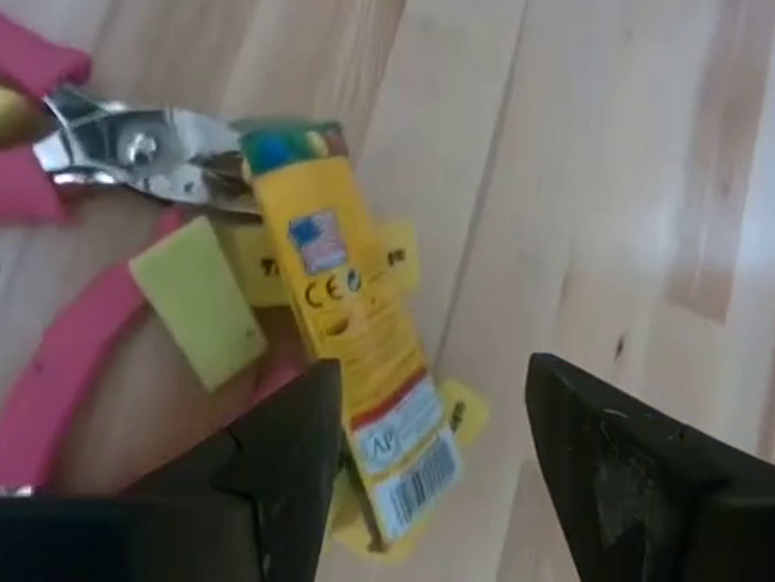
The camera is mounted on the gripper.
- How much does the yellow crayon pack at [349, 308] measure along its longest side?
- 11 cm
